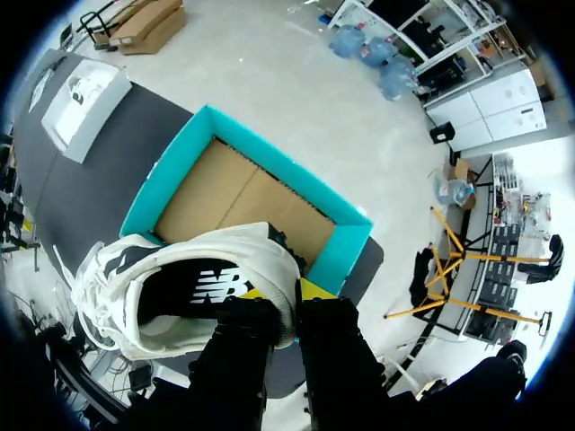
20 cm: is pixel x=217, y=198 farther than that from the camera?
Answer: yes
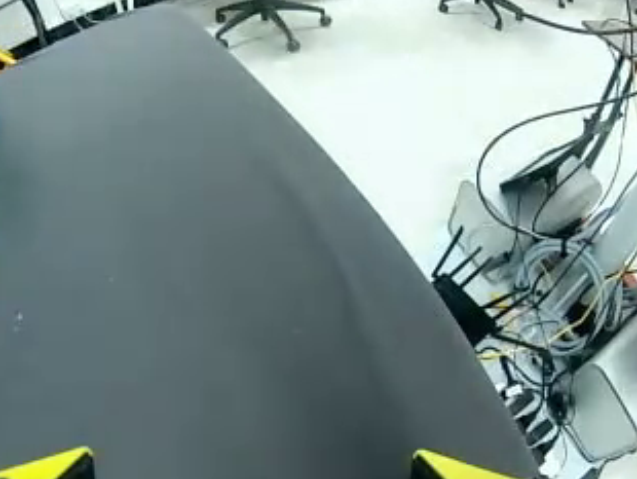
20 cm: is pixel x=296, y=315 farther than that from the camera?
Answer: yes
